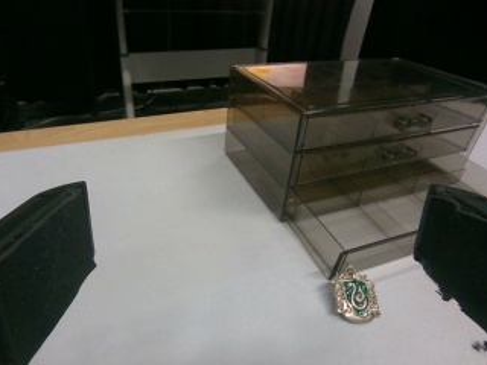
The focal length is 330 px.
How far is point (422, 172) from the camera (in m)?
0.355
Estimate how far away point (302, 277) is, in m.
0.248
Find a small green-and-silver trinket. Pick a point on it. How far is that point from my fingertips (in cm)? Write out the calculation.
Where the fingertips would meet: pixel (250, 204), depth ~ 11.4 cm
Small green-and-silver trinket: pixel (358, 306), depth ~ 22.1 cm
Ahead = object depth - fingertip depth = 22.1 - 11.4 = 10.7 cm
Right of the fingertips ~ 8.2 cm
Down from the fingertips ~ 7.6 cm
Straight-line distance = sqrt(ahead**2 + right**2 + down**2) = sqrt(10.7**2 + 8.2**2 + 7.6**2) = 15.5 cm
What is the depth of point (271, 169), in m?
0.294
